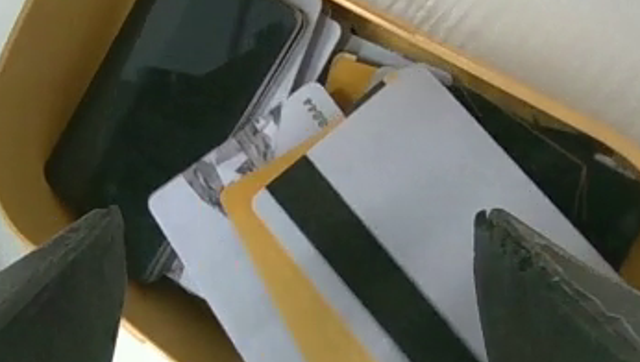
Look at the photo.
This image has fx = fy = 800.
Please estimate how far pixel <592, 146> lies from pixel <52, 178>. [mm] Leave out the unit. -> 153
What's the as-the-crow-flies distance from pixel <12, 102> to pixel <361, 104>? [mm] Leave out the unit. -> 107
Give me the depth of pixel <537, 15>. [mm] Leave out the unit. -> 208
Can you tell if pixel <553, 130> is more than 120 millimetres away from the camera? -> Yes
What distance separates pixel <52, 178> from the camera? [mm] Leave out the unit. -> 239
